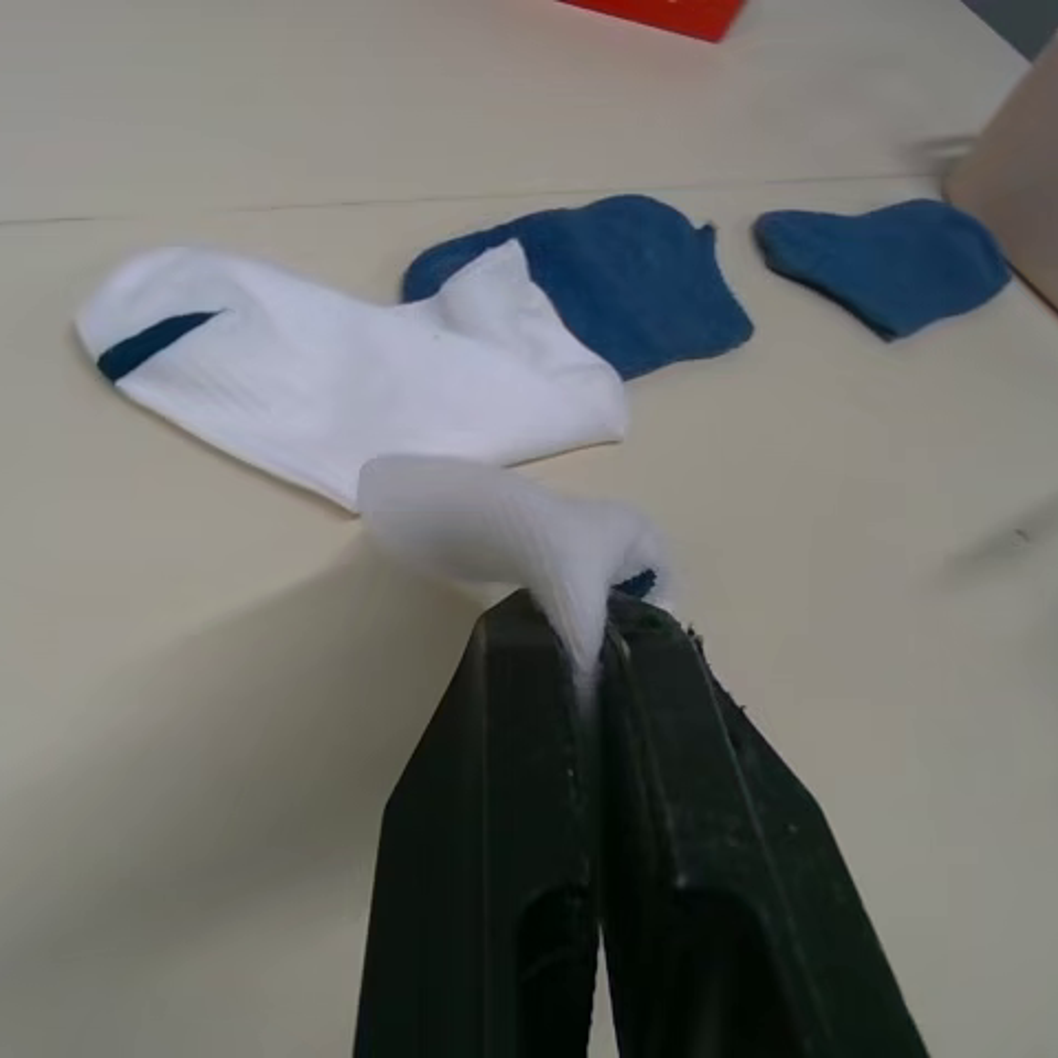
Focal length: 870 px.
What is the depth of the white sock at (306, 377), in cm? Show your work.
Real span ~ 16.9 cm
Endpoints: (116, 381), (614, 372)
Span in pixels = sqrt((614 - 116)**2 + (381 - 372)**2) = 498 px
Depth = focal length * real span / span in pixels = 870 * 16.9 / 498 = 29.5 cm
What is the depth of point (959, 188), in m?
0.517
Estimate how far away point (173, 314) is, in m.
0.261
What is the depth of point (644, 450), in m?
0.314
